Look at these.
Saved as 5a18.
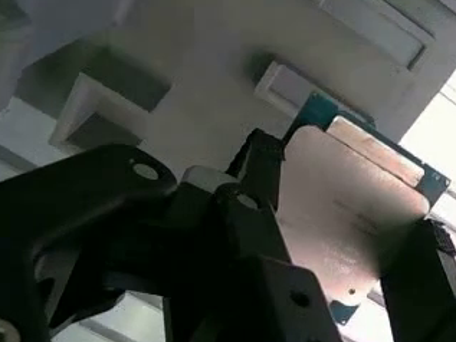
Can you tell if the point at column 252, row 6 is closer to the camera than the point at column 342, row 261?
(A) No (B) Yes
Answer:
A
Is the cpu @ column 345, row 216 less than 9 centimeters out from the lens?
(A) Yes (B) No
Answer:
B
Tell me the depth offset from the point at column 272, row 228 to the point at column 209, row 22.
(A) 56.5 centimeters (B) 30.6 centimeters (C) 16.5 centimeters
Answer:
C
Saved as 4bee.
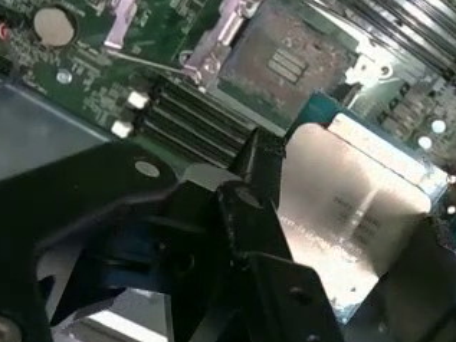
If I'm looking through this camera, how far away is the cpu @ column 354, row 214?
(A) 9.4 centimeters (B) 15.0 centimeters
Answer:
B
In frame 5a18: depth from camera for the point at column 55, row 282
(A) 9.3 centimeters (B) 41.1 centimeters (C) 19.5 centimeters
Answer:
A
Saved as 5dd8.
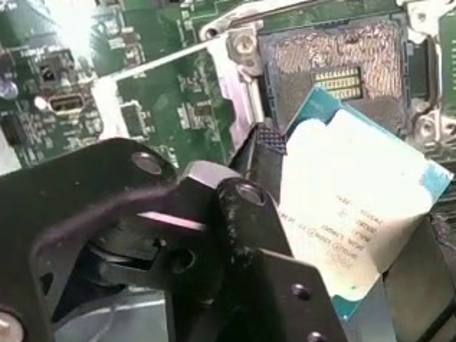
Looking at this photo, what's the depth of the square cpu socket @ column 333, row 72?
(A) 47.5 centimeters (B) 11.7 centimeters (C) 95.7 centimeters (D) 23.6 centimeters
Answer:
D
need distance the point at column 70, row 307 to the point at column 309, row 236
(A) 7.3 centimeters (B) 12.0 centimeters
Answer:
A
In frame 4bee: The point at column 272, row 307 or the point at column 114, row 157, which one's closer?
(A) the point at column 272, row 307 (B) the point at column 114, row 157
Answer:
A
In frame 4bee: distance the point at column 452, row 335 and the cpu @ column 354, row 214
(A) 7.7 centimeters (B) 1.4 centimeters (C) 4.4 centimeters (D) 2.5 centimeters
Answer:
C
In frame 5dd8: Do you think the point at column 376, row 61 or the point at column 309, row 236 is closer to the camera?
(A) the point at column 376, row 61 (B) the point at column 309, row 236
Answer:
B
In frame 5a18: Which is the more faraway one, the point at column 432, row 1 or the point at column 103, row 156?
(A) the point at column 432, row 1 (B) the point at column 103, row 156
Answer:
A
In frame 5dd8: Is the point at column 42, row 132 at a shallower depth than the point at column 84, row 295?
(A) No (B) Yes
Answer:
A
